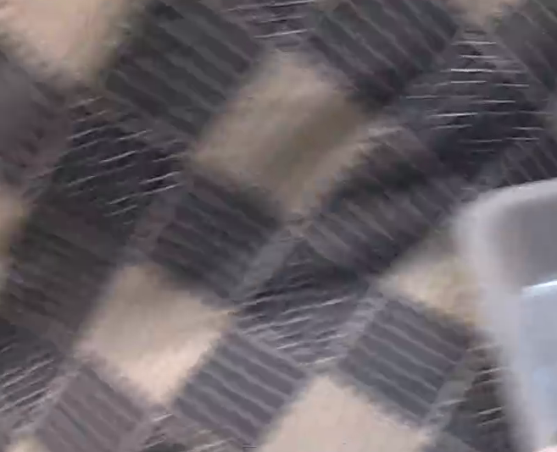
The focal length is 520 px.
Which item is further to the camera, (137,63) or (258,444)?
(258,444)

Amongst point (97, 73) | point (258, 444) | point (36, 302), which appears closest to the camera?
point (97, 73)

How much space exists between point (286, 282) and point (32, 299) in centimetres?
16.6

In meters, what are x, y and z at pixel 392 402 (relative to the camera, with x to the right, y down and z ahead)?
(0.066, 0.103, 0.288)

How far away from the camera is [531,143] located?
293 mm

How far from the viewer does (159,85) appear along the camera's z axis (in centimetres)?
25.8

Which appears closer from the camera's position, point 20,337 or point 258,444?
point 258,444

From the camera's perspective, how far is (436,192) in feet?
1.011

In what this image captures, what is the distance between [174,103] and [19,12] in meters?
0.100

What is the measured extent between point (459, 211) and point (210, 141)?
0.157 metres

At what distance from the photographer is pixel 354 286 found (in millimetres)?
335

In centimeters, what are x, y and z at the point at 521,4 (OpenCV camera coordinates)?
(12.8, -13.3, 25.6)

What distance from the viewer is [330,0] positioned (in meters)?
0.251

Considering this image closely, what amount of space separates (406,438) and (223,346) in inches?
5.09

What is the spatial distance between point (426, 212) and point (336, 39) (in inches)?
4.83

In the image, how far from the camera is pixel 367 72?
0.886 feet

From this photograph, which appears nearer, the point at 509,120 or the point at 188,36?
the point at 188,36

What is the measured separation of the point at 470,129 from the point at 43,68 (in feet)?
0.773

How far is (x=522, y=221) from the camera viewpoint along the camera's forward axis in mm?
299

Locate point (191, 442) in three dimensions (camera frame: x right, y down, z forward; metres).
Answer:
(-0.055, 0.125, 0.289)

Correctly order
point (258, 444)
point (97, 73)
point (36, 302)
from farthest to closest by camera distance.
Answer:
point (36, 302)
point (258, 444)
point (97, 73)

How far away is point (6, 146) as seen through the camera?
25.8cm

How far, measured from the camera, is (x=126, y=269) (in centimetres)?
31.1
